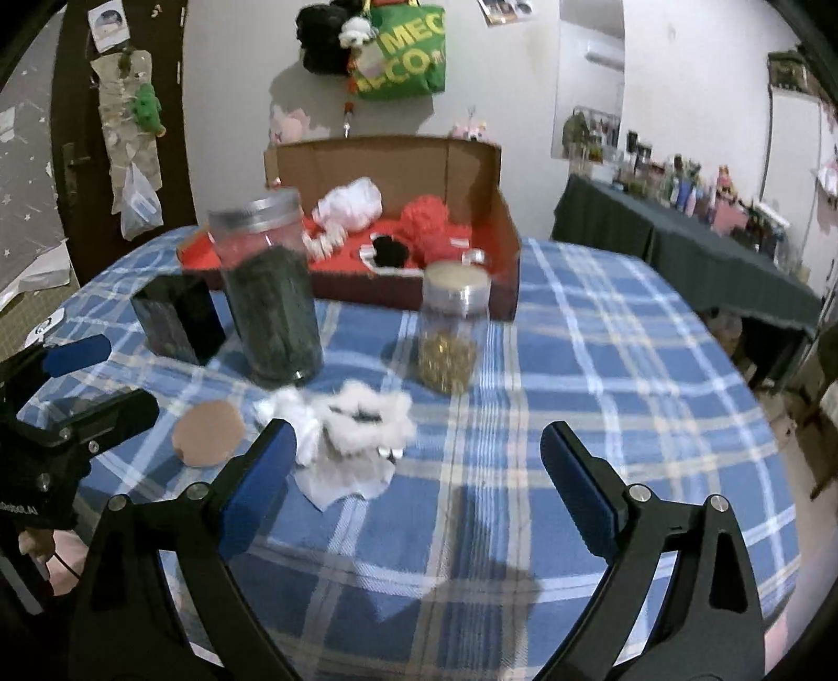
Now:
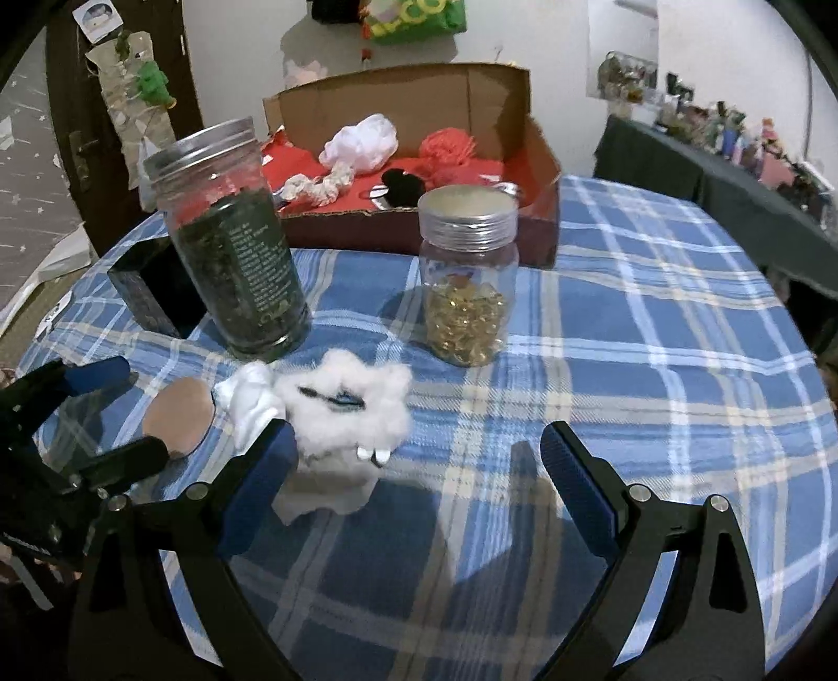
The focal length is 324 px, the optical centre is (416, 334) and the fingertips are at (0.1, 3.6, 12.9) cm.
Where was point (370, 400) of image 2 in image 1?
[385, 416]
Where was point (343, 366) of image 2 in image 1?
[359, 393]
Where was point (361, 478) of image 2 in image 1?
[381, 470]
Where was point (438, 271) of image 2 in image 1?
[429, 323]
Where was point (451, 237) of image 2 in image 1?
[444, 300]
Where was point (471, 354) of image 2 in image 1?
[453, 386]
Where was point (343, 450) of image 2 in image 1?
[367, 450]
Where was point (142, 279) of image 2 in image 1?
[175, 309]
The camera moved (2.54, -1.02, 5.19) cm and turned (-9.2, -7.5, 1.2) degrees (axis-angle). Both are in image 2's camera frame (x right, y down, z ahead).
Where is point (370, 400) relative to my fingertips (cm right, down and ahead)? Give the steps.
Match in image 1: (385, 416)
Lens distortion: small
Without the rotation = (385, 416) rotated by (9.2, 7.5, -1.2) degrees = (429, 362)
Shift in x = 429 − 370 = 59 px
Pixels from centre = 429 − 416 = 13 px
Depth = (focal length × move right − pixels from centre × move ahead) ÷ shift = (324 × 2.54 − 13 × 5.19) ÷ 59 = (822.96 − 67.47) ÷ 59 = 755.49 ÷ 59 = 12.8 cm
Right of the camera = (x − centre x) × depth ÷ focal length = (370 − 416) × 12.8 ÷ 324 = -1.8 cm
Down from the camera = (y − centre y) × depth ÷ focal length = (400 − 334) × 12.8 ÷ 324 = 2.6 cm
Offset = (right, down, depth) − fingertips = (-1.8, 2.6, 12.8) − (0.1, 3.6, 12.9) = (-1.9, -1.0, -0.1) cm
Between the fingers? yes
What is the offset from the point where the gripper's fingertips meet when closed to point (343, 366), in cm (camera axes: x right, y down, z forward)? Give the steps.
Match in image 1: (359, 393)
Lens distortion: small
Without the rotation = (359, 393) rotated by (9.2, 7.5, -1.2) degrees = (403, 341)
Shift in x = 403 − 343 = 60 px
Pixels from centre = 403 − 416 = -13 px
Depth = (focal length × move right − pixels from centre × move ahead) ÷ shift = (324 × 2.54 − (-13) × 5.19) ÷ 60 = (822.96 − (-67.47)) ÷ 60 = 890.43 ÷ 60 = 14.8 cm
Right of the camera = (x − centre x) × depth ÷ focal length = (343 − 416) × 14.8 ÷ 324 = -3.3 cm
Down from the camera = (y − centre y) × depth ÷ focal length = (366 − 334) × 14.8 ÷ 324 = 1.5 cm
Offset = (right, down, depth) − fingertips = (-3.3, 1.5, 14.8) − (0.1, 3.6, 12.9) = (-3.4, -2.1, 1.9) cm
Between the fingers? no
